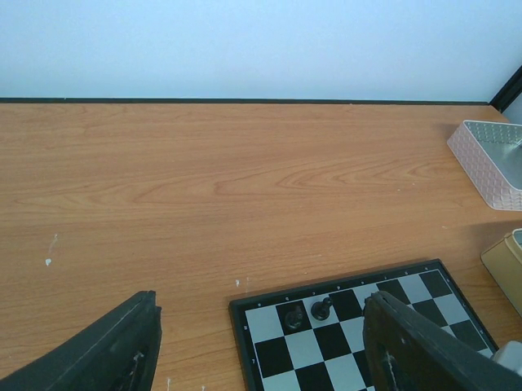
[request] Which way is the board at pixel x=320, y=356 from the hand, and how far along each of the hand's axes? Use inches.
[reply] 2.3 inches right, 8.0 inches down, 5.8 inches forward
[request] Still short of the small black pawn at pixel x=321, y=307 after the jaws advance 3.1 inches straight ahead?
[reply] yes
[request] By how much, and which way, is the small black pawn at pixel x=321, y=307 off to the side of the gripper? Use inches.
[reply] 2.4 inches right
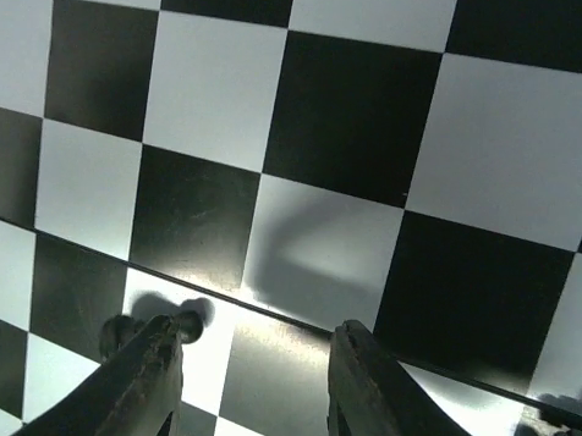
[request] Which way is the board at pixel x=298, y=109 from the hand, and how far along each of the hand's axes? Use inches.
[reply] 0.3 inches right, 1.5 inches up, 1.1 inches forward
